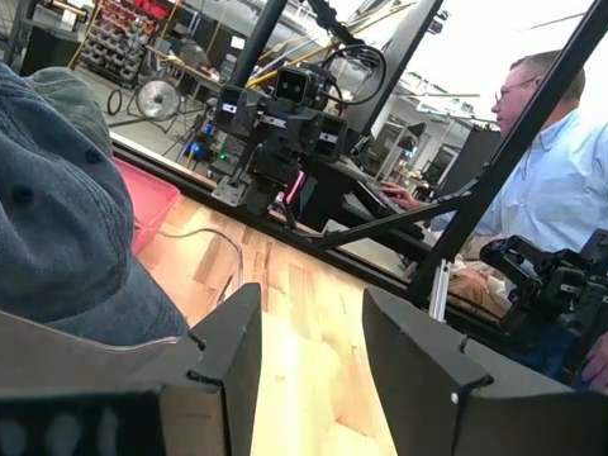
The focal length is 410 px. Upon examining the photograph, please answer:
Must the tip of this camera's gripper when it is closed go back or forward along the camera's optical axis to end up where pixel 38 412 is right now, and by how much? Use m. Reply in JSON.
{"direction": "back", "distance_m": 0.076}

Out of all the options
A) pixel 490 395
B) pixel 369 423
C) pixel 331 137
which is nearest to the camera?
pixel 490 395

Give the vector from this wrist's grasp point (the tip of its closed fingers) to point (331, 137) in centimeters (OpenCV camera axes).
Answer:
(4.0, -16.9, 57.1)

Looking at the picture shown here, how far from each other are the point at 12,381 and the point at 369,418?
251 millimetres

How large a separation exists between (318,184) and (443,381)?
67.9 cm

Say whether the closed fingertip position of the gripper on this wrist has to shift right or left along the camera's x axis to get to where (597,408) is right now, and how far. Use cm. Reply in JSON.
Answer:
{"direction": "right", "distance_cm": 2.4}

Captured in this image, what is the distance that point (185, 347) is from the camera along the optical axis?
6.9 cm

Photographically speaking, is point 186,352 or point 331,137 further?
point 331,137

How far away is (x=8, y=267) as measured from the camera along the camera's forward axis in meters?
0.190

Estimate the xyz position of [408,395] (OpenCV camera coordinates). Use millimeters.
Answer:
(20, 32, 79)

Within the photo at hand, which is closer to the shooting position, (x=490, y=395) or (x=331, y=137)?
(x=490, y=395)

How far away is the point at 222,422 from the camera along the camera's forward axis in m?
0.060

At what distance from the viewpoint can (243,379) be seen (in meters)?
0.076

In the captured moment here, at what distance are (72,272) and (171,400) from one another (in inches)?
8.04

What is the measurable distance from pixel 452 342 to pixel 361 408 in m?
0.290

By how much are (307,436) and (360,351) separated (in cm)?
13.7

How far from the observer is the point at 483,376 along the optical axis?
63mm

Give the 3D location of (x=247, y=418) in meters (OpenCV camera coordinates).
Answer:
(-0.012, 0.039, 0.083)

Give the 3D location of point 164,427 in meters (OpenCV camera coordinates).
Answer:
(-0.013, 0.018, 0.037)

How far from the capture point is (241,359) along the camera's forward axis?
7.3cm

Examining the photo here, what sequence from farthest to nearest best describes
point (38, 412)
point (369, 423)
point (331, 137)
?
point (331, 137), point (369, 423), point (38, 412)

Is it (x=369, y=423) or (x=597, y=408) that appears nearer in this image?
(x=597, y=408)

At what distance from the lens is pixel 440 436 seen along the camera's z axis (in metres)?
0.068

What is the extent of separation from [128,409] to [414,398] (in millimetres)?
58

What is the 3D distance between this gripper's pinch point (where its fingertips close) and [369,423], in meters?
0.258

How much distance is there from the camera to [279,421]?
282 mm

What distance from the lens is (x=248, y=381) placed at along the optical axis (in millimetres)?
82
